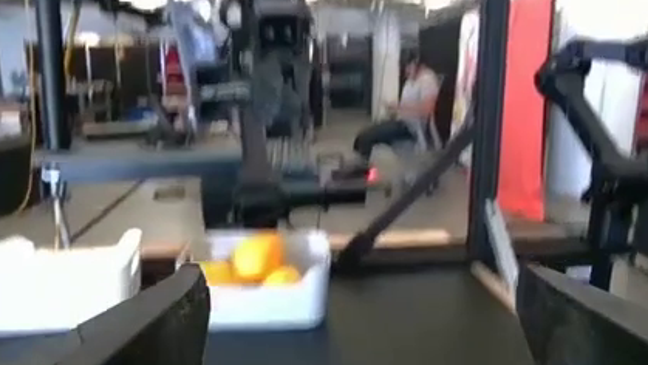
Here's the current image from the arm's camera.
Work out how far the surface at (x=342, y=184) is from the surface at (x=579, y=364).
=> 110 cm
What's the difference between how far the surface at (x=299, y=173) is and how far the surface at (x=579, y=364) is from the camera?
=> 116 cm
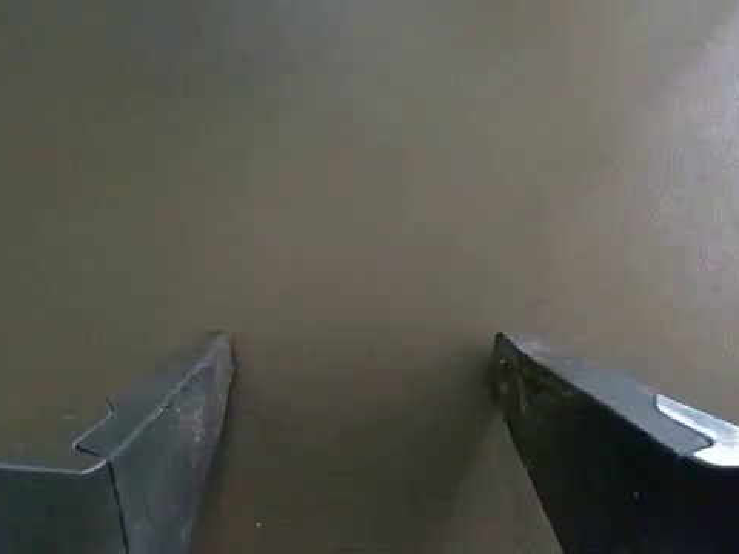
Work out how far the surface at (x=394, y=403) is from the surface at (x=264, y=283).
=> 4 cm
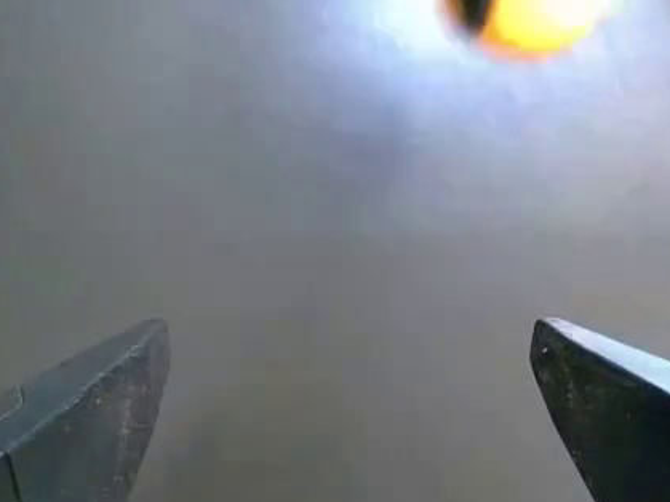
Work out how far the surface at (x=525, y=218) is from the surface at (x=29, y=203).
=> 25 cm
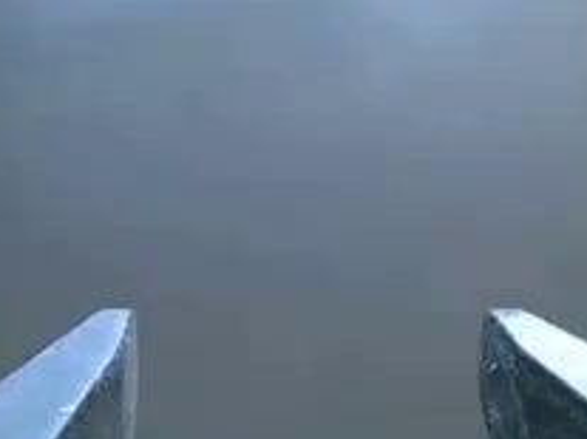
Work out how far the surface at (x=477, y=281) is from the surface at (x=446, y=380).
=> 4 cm
